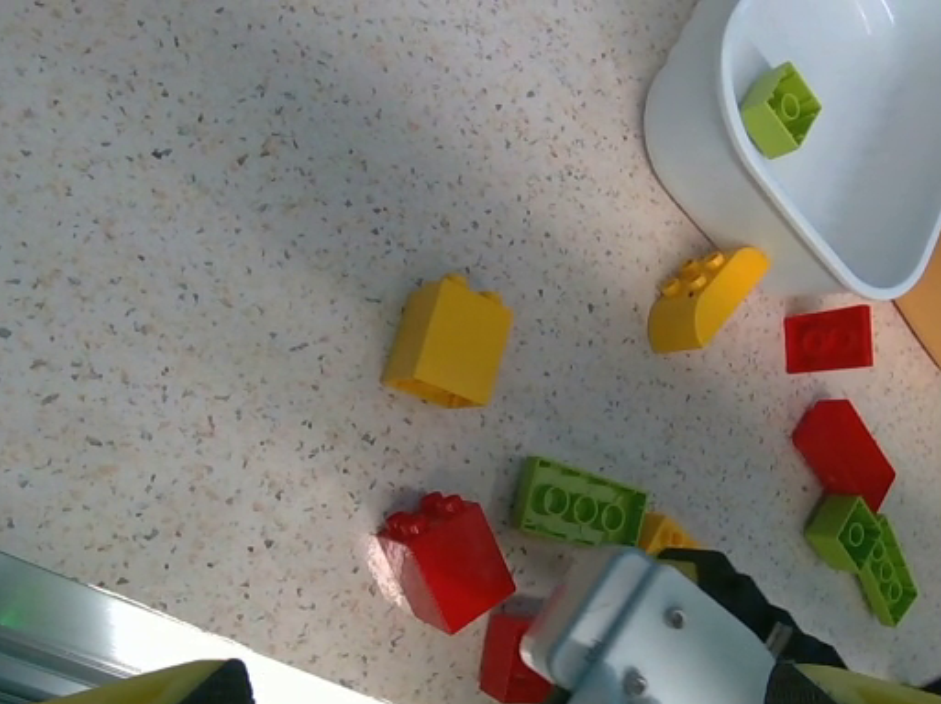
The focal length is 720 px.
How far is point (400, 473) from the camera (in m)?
0.281
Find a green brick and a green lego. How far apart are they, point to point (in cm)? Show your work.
Green brick: pixel (842, 534), depth ≈ 39.3 cm
Green lego: pixel (565, 503), depth ≈ 30.6 cm
Offset in the image plane ≈ 16.4 cm
Depth offset = 39.3 - 30.6 = 8.7 cm
Straight-line distance = sqrt(offset in the image plane^2 + depth offset^2) = sqrt(16.4^2 + 8.7^2) = 18.6 cm
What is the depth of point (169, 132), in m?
0.239
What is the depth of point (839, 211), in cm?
40.5
